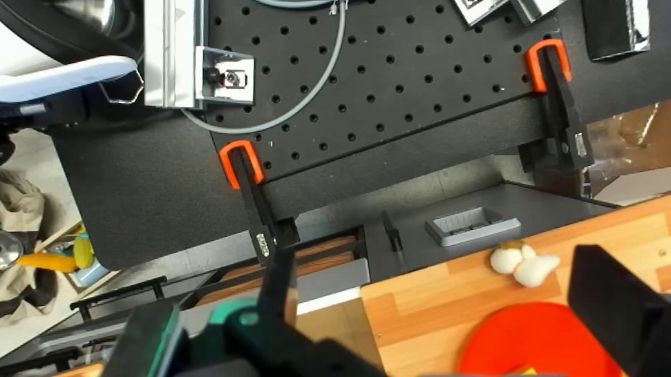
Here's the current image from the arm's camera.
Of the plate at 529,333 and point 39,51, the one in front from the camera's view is point 39,51.
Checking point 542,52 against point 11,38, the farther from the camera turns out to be point 542,52.
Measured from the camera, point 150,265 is 124.5 cm away.
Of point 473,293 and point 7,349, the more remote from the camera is point 7,349.
